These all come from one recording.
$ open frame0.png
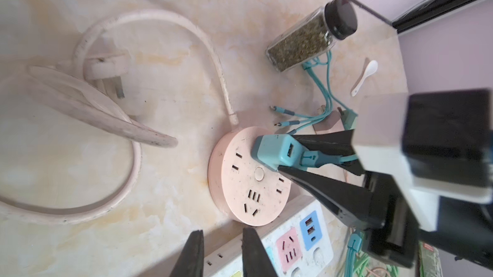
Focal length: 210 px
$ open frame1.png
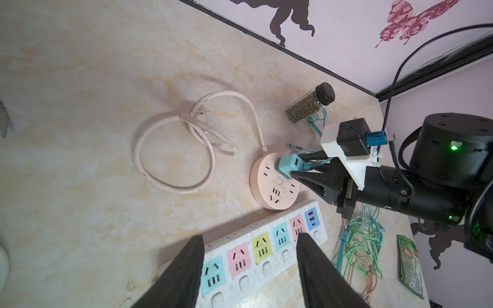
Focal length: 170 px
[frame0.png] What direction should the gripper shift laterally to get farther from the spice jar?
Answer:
left
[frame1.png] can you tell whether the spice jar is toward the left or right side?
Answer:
right
